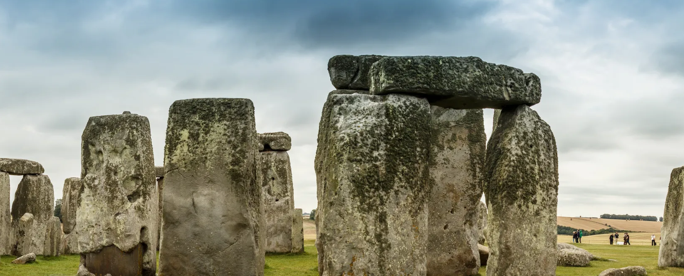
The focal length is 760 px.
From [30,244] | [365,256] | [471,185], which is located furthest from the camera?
[30,244]

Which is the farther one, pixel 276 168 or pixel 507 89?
pixel 276 168

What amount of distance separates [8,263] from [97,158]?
6.21 m

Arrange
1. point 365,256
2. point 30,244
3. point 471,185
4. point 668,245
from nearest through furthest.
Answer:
point 365,256
point 471,185
point 668,245
point 30,244

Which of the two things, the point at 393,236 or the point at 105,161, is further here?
the point at 105,161

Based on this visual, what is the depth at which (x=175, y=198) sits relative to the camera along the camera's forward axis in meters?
10.7

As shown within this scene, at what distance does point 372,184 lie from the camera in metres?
10.2

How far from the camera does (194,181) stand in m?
10.8

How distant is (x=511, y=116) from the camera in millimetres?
11581

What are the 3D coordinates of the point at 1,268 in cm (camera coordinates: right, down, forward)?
(-840, 322, 1881)

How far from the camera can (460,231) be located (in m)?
16.3

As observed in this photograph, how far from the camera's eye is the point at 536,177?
11.1m

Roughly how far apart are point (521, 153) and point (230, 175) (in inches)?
167

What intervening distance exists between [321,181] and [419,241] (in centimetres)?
642

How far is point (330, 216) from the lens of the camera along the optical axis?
1022 centimetres

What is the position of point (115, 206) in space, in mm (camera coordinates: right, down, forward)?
(-4864, 1478, 16345)

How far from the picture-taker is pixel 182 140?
35.7 ft

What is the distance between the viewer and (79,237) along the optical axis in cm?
1654

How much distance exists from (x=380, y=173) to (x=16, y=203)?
1944 centimetres

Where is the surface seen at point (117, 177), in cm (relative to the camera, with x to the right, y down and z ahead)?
(-482, 86, 1641)

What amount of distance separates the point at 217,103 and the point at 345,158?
212 cm

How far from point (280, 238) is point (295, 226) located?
1.40 metres
